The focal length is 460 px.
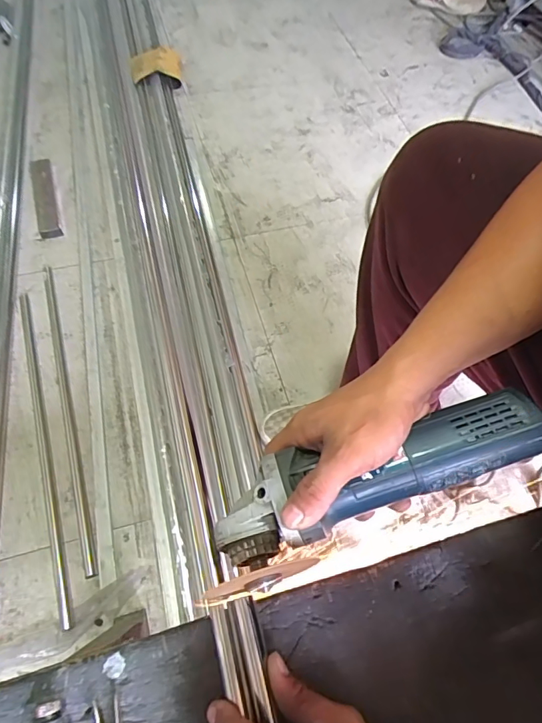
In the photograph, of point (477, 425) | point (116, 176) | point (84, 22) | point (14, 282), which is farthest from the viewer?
point (84, 22)

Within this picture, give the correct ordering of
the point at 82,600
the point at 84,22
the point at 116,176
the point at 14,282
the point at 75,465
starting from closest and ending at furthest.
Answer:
the point at 82,600, the point at 75,465, the point at 14,282, the point at 116,176, the point at 84,22

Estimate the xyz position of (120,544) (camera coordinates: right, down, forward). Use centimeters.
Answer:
(-24.7, 30.1, 76.2)

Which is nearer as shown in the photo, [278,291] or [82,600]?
[82,600]

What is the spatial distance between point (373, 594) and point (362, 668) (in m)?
0.054

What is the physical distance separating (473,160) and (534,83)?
4.443 feet

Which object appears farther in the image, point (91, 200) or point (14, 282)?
point (91, 200)

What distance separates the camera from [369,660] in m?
0.365

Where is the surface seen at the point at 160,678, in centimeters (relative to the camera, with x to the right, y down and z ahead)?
(-8.4, 24.1, 35.3)

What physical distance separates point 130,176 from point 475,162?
0.952 meters

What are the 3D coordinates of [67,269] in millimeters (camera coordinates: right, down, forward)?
(-451, -204, 1027)

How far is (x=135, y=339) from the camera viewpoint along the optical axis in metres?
0.949

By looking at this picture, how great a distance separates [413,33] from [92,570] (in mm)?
1814

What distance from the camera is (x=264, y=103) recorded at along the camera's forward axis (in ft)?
4.551

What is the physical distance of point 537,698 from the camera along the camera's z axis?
0.355 meters

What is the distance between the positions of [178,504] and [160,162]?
883 millimetres

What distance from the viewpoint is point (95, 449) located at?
0.835 metres

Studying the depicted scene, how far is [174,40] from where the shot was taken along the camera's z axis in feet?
5.077

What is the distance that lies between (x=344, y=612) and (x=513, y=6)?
1873 millimetres

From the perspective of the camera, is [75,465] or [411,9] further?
[411,9]

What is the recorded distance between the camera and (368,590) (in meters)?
0.391

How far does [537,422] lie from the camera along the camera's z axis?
0.357 meters

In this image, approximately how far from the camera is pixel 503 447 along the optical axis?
35.6 cm
